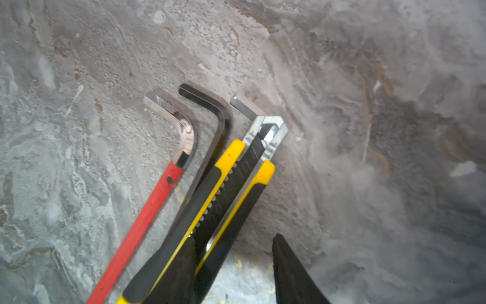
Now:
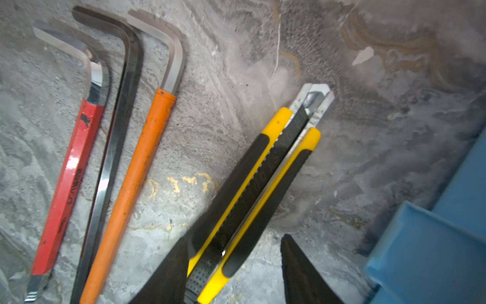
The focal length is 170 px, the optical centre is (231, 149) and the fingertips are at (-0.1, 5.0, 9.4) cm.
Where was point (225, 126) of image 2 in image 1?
[301, 210]
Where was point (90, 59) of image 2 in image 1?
[186, 129]
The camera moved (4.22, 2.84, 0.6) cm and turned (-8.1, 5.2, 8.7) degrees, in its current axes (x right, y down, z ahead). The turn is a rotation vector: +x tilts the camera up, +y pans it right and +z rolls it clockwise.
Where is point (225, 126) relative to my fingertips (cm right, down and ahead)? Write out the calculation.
Match in image 1: (301, 210)
Lens distortion: small
With the camera's turn undone = (301, 210) rotated by (8.1, -5.2, -8.7) degrees = (288, 173)
Shift in x = 288 - 225 = 63 px
Pixels from centre = 288 - 231 = 57 px
Depth = (focal length * move right - pixels from centre * move ahead) / shift = (170 * 4.22 - 57 * 0.6) / 63 = (717.4 - 34.2) / 63 = 683.2 / 63 = 10.8 cm
Right of the camera = (x - centre x) * depth / focal length = (225 - 231) * 10.8 / 170 = -0.4 cm
Down from the camera = (y - centre y) * depth / focal length = (126 - 149) * 10.8 / 170 = -1.5 cm
From the fingertips = (right, down, depth) - fingertips = (-0.4, -1.5, 10.8) - (-0.1, 5.0, 9.4) = (-0.3, -6.5, 1.4) cm
Between the fingers? no
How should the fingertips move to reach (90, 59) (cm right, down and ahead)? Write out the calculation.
Match in image 1: (186, 129)
Lens distortion: small
With the camera's turn undone = (186, 129) rotated by (8.1, -5.2, -8.7) degrees = (163, 112)
Shift in x = 163 - 90 = 73 px
Pixels from centre = 163 - 231 = -68 px
Depth = (focal length * move right - pixels from centre * move ahead) / shift = (170 * 4.22 - (-68) * 0.6) / 73 = (717.4 - (-40.8)) / 73 = 758.2 / 73 = 10.4 cm
Right of the camera: about -8.6 cm
Down from the camera: about -5.2 cm
From the fingertips = (right, down, depth) - fingertips = (-8.6, -5.2, 10.4) - (-0.1, 5.0, 9.4) = (-8.5, -10.2, 1.0) cm
Between the fingers? no
